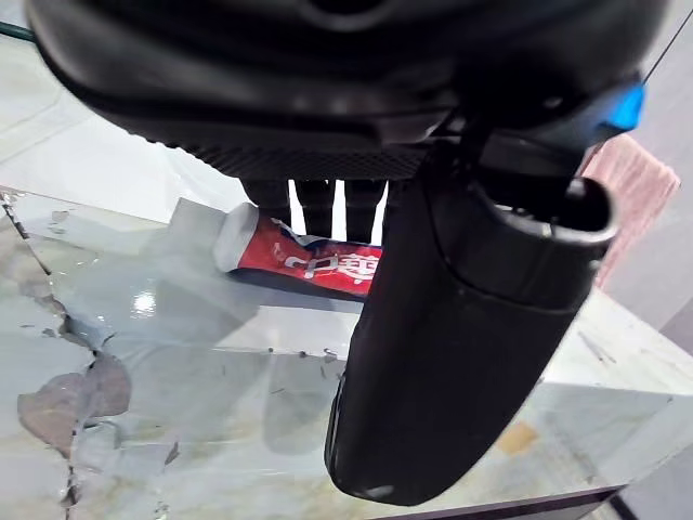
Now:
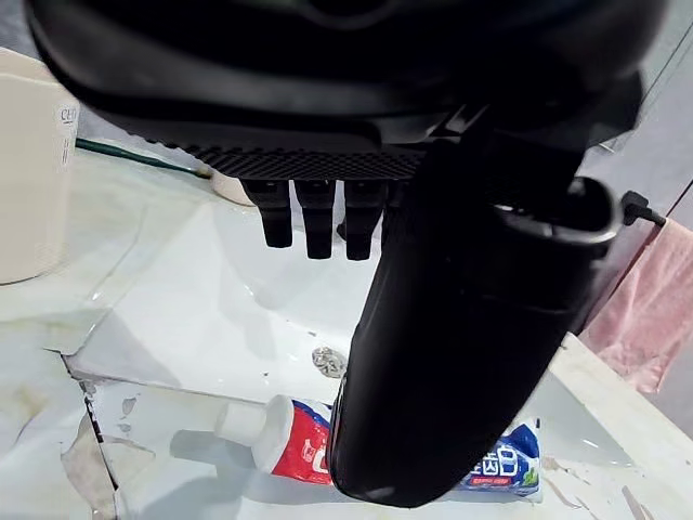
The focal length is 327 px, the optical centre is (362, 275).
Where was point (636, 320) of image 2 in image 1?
hidden
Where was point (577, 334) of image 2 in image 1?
hidden
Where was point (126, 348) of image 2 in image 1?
[51, 177]
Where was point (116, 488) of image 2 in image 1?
[50, 271]
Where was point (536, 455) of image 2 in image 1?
hidden
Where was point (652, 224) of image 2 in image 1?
hidden
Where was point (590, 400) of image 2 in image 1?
hidden
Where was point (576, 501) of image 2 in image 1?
hidden
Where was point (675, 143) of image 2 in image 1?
hidden
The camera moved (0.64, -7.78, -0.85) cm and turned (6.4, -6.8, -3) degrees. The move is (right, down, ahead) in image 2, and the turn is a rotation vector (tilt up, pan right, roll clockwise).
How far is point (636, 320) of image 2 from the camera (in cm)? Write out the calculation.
Match in image 1: hidden, so can't triangulate
Depth by eye ≈ 69.1 cm
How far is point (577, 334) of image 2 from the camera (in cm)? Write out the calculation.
Match in image 1: hidden, so can't triangulate
Depth by eye ≈ 68.9 cm
